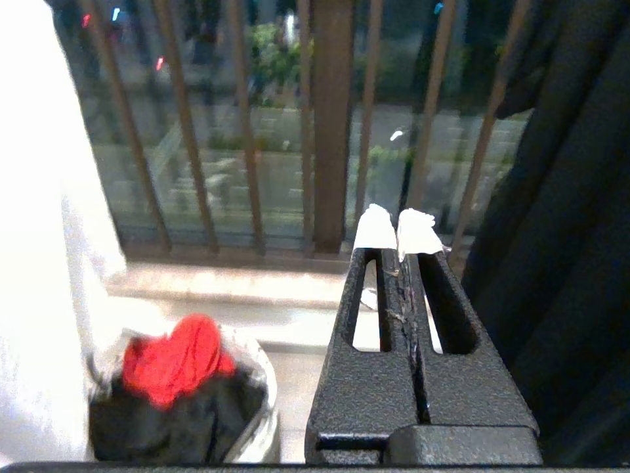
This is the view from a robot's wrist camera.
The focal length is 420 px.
(1) Distance, the surface at (360, 24) to the surface at (411, 140), in centimetres? A rough figure will do. Just the number.
Solution: 26
(2) Distance, the surface at (464, 184) to the surface at (254, 184), in centimetres? A rough figure will do. Just the number.
Solution: 51
(3) Distance, the surface at (126, 22) to the surface at (132, 182), in centimetres? A rough figure will do. Just the number.
Solution: 40
(4) What's the camera depth reading for the surface at (464, 184), in centimetres? A rough figure will do. Just the number.
Solution: 98
